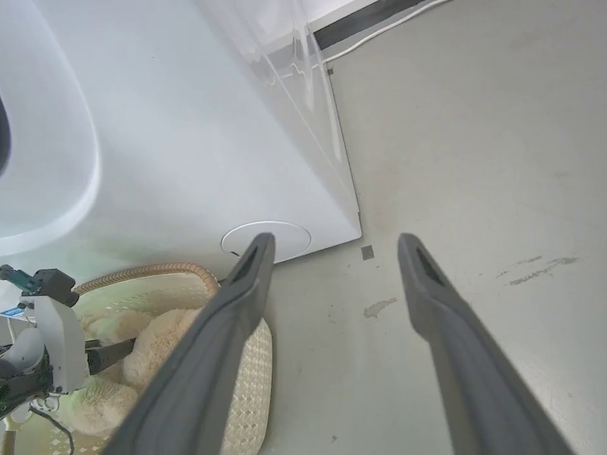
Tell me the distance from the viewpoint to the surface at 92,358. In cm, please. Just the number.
35
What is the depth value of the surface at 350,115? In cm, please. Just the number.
58
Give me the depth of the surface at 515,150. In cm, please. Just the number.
40
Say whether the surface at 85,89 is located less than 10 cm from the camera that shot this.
no
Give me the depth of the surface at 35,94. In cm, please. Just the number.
23
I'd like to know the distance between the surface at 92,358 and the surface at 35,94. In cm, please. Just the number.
27
